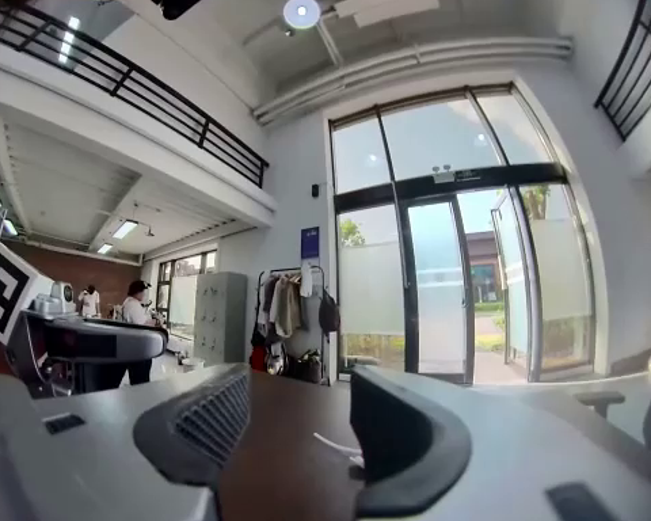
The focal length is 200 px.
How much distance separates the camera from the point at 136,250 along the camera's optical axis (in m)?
4.95

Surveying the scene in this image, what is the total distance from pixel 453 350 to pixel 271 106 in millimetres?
5003

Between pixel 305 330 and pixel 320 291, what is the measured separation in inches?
22.31

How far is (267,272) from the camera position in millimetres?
2943

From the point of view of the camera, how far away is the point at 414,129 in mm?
2876

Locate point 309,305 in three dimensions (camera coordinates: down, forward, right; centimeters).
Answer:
(60.5, 266.8, -20.2)

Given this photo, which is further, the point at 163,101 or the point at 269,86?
the point at 269,86

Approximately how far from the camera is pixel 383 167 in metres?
2.99

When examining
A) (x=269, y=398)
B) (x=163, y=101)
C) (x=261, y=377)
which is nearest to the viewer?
(x=269, y=398)

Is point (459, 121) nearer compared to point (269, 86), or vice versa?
point (459, 121)

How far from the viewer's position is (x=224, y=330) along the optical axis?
2770 mm

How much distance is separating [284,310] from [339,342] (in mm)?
1003

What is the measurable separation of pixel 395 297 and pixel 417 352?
73.2 centimetres

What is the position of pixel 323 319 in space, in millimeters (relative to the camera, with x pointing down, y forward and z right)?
(663, 2243, -15)

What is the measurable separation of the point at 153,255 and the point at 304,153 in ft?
17.29

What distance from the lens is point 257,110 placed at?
3.48 meters

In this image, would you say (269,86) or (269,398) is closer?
(269,398)

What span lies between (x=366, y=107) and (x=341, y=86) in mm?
615

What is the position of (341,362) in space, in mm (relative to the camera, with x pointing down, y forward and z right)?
(1435, 2692, 243)

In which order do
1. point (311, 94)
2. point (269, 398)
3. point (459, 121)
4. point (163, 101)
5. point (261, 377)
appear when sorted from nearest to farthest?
point (269, 398) → point (261, 377) → point (163, 101) → point (459, 121) → point (311, 94)

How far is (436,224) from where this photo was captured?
2.55 m

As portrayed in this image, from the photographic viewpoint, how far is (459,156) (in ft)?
8.27

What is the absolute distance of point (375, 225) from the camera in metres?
2.90
